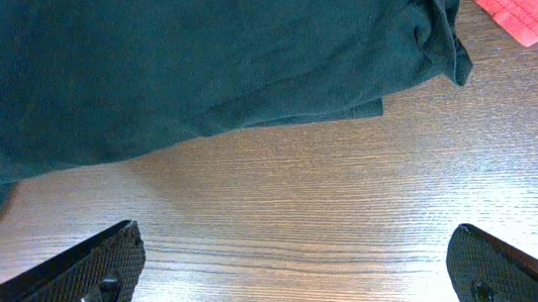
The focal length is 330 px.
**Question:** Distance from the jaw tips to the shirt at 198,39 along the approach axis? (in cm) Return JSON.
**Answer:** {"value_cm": 20.0}

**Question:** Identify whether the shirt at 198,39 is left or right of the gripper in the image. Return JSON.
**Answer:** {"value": "left"}

